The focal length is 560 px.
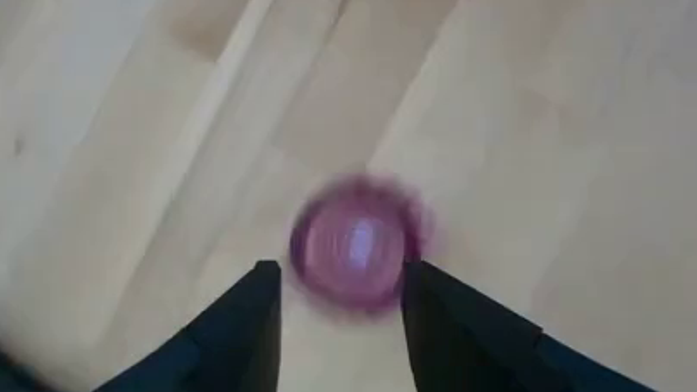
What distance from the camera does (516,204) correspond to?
269mm

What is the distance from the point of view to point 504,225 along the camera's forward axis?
0.269 meters

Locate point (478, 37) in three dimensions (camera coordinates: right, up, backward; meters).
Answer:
(0.062, 0.077, -0.276)

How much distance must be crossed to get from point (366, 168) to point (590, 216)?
0.104 metres

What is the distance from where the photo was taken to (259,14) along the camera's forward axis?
28.5cm

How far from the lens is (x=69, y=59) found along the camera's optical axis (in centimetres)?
29.3

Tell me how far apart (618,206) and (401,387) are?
12.9 centimetres

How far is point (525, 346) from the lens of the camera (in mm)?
74

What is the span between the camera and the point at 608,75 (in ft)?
0.884

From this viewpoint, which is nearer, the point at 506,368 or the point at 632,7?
the point at 506,368

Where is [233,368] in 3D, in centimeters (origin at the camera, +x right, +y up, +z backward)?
(-1.3, -2.0, -6.3)

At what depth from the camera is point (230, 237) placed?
0.279 metres

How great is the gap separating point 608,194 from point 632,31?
76mm

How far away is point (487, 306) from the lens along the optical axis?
0.087m

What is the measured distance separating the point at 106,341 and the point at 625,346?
0.249 meters

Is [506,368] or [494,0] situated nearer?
[506,368]

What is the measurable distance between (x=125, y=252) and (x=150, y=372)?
24.2cm

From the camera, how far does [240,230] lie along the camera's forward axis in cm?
27.8

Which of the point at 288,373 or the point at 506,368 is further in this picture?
the point at 288,373

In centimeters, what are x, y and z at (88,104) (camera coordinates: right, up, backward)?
(-14.2, 5.0, -29.0)

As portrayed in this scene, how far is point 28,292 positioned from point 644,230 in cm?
30.7
